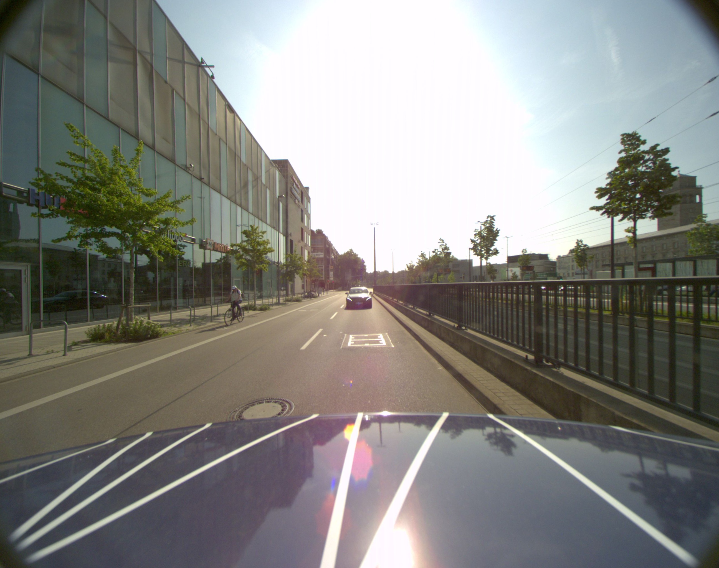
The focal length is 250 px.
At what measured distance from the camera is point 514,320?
3.47 m

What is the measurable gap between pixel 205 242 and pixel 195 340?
11.6 m

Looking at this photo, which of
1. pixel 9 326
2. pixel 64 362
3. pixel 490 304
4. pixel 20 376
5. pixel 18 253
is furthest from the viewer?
pixel 9 326

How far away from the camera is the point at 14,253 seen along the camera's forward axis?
10.4 metres

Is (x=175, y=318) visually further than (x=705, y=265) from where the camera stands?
No

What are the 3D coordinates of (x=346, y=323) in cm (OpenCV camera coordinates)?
(-63, 164, 1120)

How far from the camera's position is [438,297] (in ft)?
22.4

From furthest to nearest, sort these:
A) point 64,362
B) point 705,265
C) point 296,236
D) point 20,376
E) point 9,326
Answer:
point 296,236 > point 705,265 > point 9,326 > point 64,362 > point 20,376

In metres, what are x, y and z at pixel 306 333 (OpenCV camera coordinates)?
(-1.97, 1.69, 9.17)

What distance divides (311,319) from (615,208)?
42.9ft

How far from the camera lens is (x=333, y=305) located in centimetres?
2205

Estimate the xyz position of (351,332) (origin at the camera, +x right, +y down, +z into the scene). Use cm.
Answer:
(-35, 164, 904)

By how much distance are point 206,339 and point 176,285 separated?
8.85 m

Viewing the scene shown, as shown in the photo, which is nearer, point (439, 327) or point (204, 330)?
point (439, 327)

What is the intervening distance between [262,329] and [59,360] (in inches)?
210

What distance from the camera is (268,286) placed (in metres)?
30.5

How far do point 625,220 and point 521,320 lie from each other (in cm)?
915

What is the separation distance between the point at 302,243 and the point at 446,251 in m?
27.9

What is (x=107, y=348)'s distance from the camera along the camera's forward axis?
7.46m

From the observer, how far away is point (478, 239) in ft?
60.1

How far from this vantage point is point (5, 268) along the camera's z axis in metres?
7.98

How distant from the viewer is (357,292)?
2091cm

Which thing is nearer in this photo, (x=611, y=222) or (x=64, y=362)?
(x=64, y=362)
